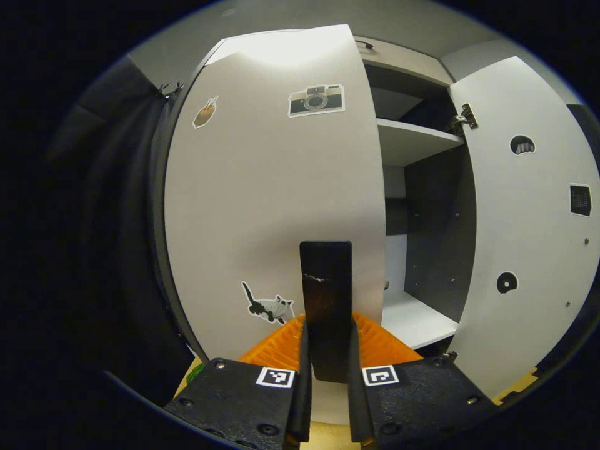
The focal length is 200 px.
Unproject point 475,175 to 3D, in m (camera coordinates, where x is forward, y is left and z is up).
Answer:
(0.225, -0.286, 0.097)

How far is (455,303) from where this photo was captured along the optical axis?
0.286 metres

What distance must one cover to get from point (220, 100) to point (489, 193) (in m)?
0.398

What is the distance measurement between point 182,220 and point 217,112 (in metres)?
0.139

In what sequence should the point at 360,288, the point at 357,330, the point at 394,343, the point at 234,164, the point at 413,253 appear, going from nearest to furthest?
the point at 394,343 → the point at 357,330 → the point at 360,288 → the point at 234,164 → the point at 413,253

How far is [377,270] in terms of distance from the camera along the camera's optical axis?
133 millimetres

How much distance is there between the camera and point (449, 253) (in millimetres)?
325

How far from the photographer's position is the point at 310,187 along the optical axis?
5.78 inches

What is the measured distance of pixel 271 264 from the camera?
162 millimetres

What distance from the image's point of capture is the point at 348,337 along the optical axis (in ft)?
0.351

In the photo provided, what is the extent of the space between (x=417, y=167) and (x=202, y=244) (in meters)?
0.489

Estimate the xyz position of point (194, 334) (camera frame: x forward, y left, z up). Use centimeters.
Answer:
(21.0, 15.4, -16.9)

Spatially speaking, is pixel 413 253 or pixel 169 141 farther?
pixel 413 253

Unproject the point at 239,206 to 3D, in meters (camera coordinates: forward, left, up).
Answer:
(0.167, 0.053, 0.018)

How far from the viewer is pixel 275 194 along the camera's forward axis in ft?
0.510

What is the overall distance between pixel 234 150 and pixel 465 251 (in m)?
0.400

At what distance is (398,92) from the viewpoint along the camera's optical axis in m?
0.297

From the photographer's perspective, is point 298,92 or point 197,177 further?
point 197,177

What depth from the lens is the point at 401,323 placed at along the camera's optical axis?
34.6cm

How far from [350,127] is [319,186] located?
0.060 m

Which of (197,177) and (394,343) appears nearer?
(394,343)

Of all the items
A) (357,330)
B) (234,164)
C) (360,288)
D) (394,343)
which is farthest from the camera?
(234,164)

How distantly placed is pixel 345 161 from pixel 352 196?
0.101 ft
